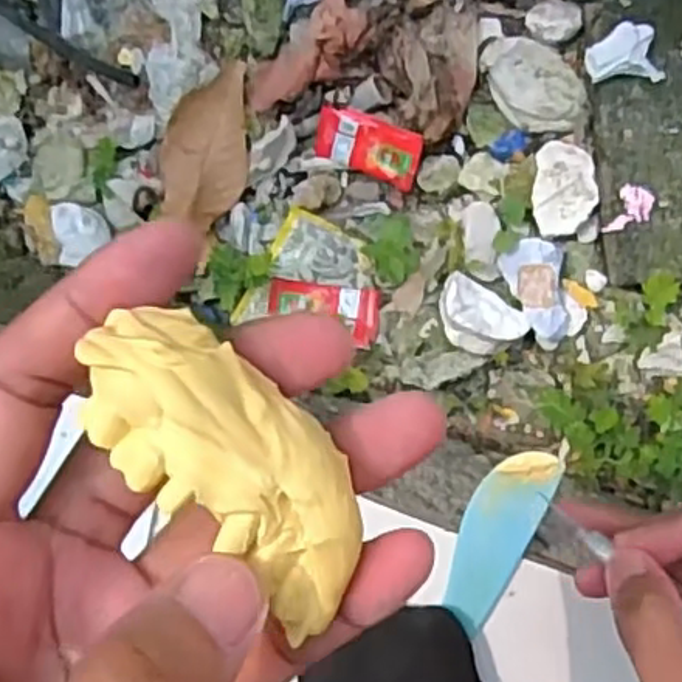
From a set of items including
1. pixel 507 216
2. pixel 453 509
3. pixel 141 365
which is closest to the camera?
pixel 141 365

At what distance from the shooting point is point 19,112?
0.608m

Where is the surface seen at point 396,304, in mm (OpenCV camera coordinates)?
(33, -22, 552)

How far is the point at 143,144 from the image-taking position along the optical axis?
0.581 meters

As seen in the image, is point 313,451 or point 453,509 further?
point 453,509

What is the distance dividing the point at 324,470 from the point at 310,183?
411 millimetres

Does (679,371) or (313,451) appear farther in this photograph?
(679,371)

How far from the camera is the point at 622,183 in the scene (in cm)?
48.0

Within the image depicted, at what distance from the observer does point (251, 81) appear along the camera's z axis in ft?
1.828

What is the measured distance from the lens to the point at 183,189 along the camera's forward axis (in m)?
0.552

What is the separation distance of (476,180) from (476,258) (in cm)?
4.4

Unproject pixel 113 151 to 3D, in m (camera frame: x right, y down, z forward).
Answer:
(-0.140, -0.118, 0.582)

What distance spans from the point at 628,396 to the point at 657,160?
13.0 centimetres

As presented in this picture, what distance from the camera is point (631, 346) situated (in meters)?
0.503

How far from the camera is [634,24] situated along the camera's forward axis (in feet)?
1.525

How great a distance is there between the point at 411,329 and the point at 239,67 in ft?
0.612

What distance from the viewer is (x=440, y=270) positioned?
53.6 centimetres

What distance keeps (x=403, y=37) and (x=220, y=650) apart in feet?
1.455

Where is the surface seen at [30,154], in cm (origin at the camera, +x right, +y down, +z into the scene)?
(-20.0, -12.1, 61.2)

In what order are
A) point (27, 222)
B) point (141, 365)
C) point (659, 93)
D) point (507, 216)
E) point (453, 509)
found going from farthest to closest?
point (27, 222) → point (507, 216) → point (659, 93) → point (453, 509) → point (141, 365)

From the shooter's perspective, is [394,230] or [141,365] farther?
[394,230]

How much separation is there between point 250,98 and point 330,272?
11.3cm

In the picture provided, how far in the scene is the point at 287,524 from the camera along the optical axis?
0.164 m
